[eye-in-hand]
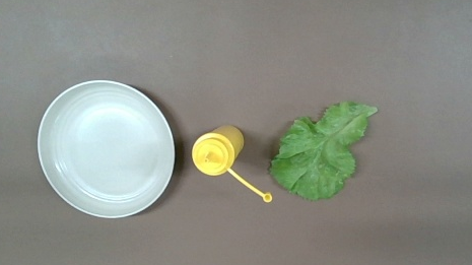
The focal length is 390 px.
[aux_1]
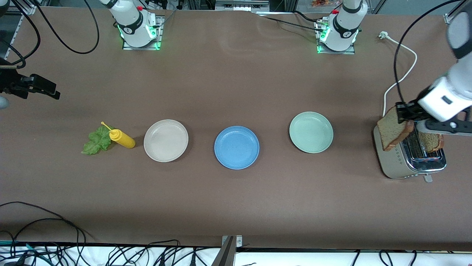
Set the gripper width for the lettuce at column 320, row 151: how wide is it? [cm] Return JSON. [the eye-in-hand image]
{"result_cm": 10.5}
